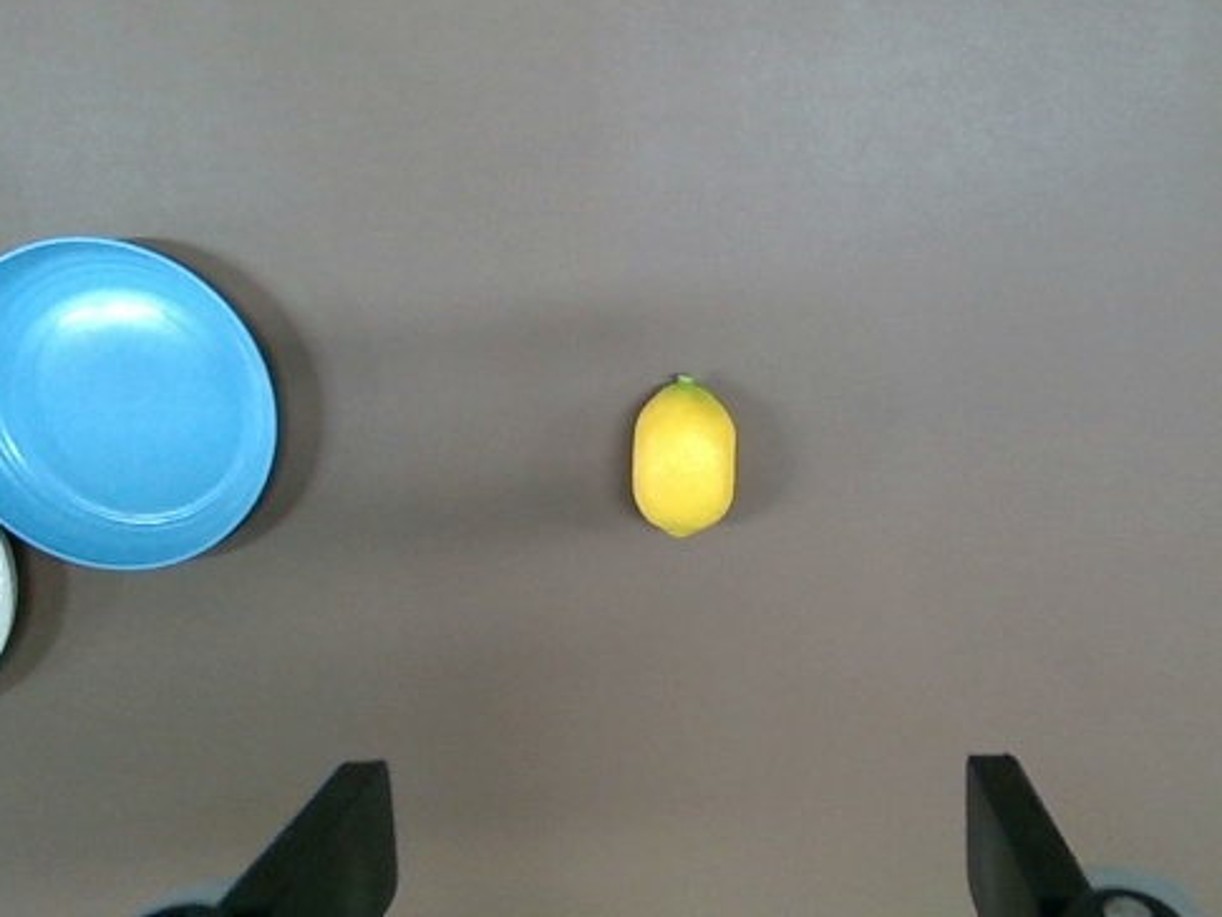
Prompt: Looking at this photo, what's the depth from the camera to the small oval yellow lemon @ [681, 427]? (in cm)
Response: ~52.8 cm.

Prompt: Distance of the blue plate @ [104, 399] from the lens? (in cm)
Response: ~58.1 cm.

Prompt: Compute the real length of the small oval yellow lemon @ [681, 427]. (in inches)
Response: ~3.5 in.

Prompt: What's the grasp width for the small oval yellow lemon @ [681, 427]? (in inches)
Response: ~2.2 in.

